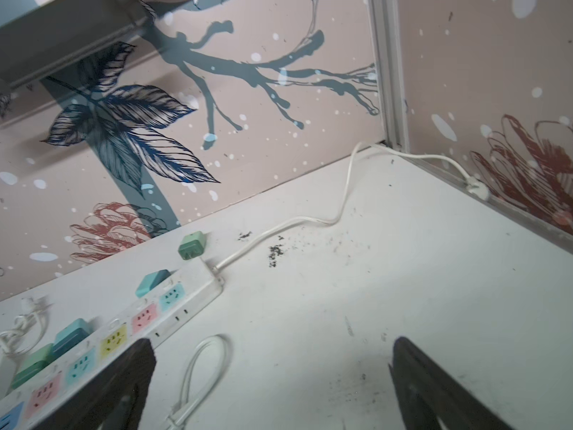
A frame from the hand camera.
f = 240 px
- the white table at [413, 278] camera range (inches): 11
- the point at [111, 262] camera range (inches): 22
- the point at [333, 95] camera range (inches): 21
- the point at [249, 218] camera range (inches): 20
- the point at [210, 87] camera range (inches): 20
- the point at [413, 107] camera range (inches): 20
